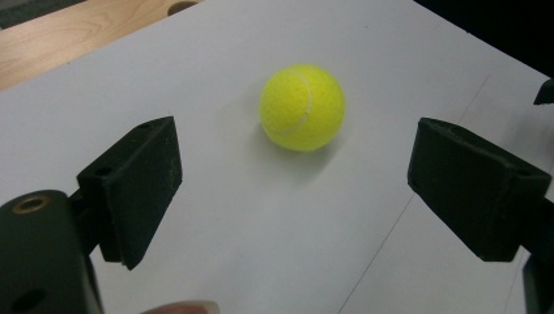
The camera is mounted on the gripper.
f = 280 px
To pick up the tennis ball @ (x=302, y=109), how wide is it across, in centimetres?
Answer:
roughly 6.2 cm
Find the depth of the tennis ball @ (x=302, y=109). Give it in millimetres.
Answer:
roughly 192 mm
